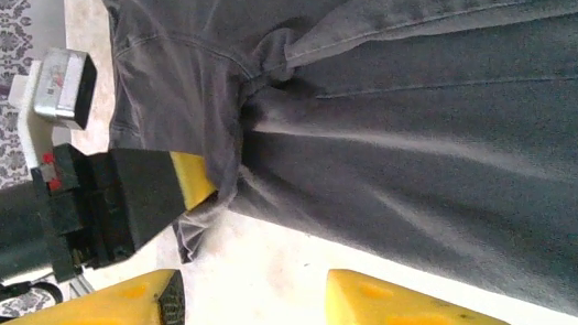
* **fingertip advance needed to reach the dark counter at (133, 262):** Can't see any dark counter
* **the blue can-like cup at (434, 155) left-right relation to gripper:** Not found
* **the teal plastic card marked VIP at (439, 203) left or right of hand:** Not found
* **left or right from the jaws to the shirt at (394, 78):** Right
